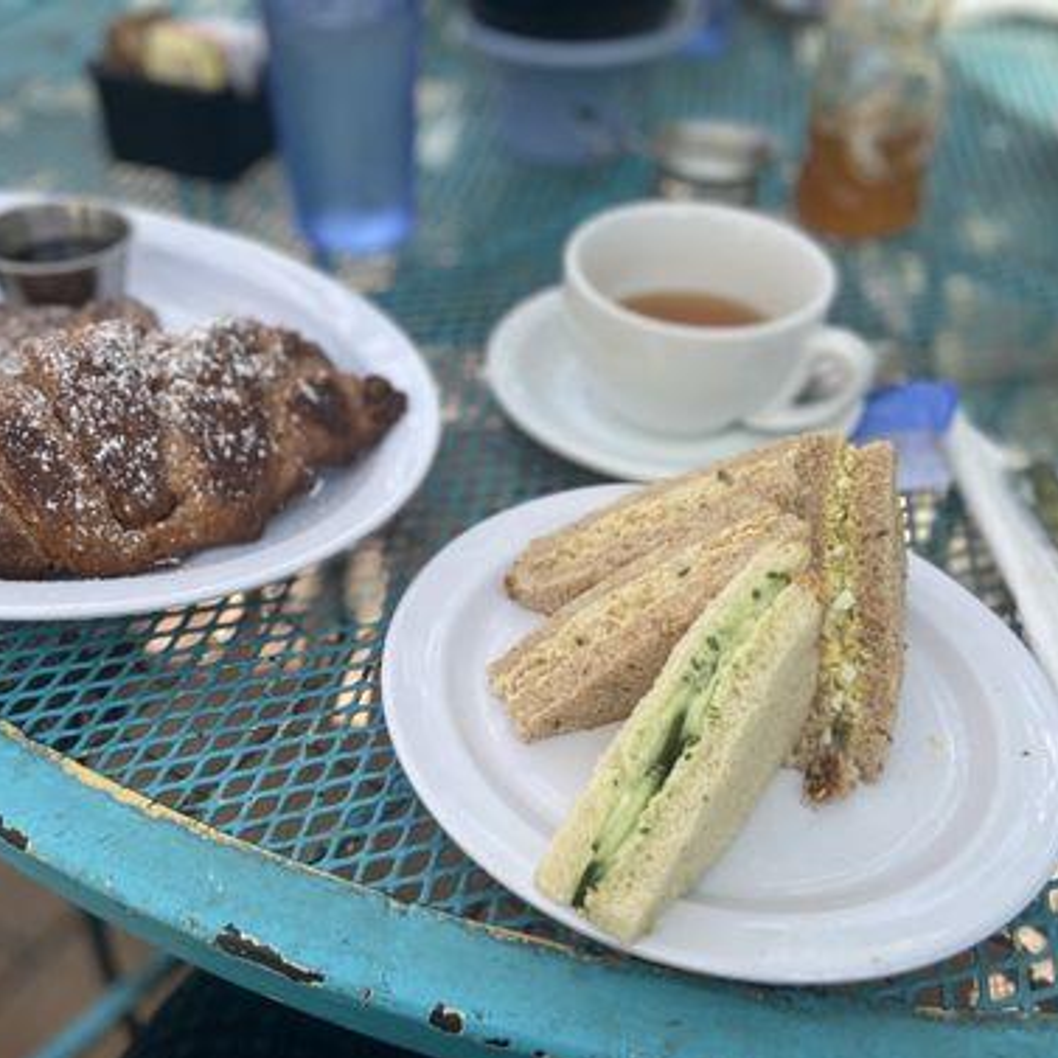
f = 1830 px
**how much behind the white ceramic plate near 792,851 is the white teacup near 711,355
Use inches.**
5.5 in

**From the camera, how far is the croissant french toast near 138,450 (inches)?**
25.4 in

**What's the distance from my viewpoint to the surface at 380,144 (inches)?**
35.4 in

**Please tell me the depth of the surface at 644,935 as seen from the camera. Use inches.**
21.1 in

